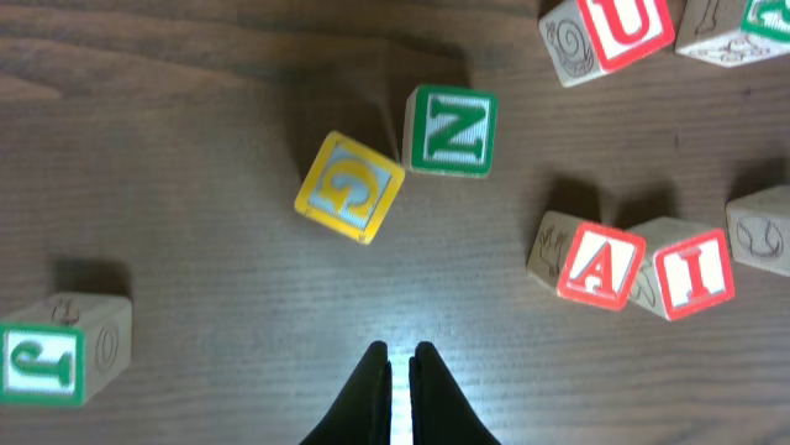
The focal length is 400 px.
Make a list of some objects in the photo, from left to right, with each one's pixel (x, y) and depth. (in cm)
1. wooden letter block: [63, 349]; 13.9 cm
2. wooden letter block: [349, 188]; 13.9 cm
3. wooden letter block: [451, 131]; 13.9 cm
4. wooden letter block: [580, 261]; 15.2 cm
5. wooden letter block: [585, 40]; 14.1 cm
6. wooden letter block: [685, 271]; 15.7 cm
7. wooden letter block: [727, 33]; 14.8 cm
8. wooden letter block: [758, 223]; 17.2 cm

